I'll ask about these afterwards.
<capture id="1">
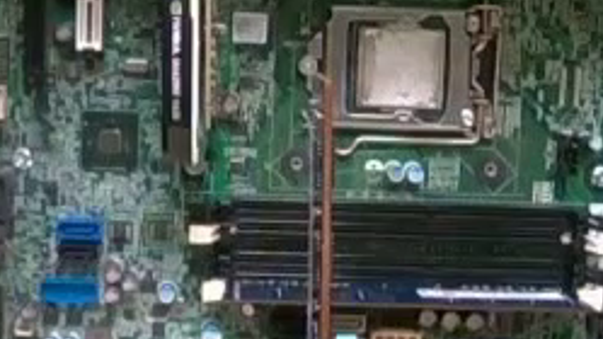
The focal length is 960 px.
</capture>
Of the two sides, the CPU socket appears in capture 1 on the right.
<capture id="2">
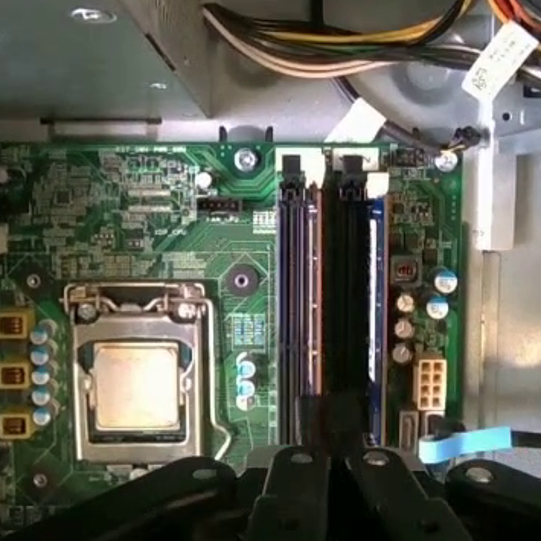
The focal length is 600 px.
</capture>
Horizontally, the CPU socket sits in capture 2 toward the left.
